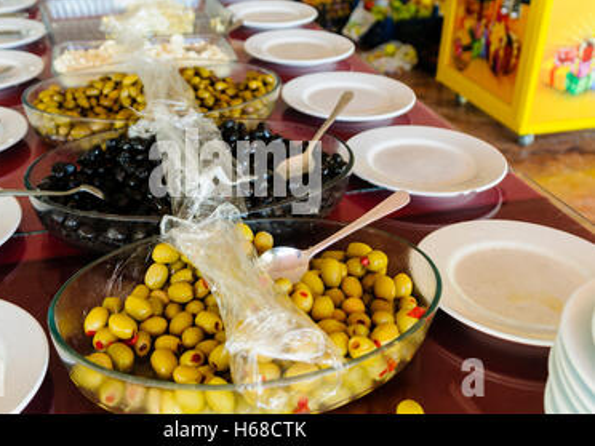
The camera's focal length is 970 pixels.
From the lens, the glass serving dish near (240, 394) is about 78 centimetres away.
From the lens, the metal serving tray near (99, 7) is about 182 centimetres away.
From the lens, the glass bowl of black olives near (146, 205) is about 102 centimetres away.
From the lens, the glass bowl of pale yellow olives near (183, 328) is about 87 centimetres away.
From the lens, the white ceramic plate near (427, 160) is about 120 centimetres away.
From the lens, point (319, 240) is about 97 centimetres away.
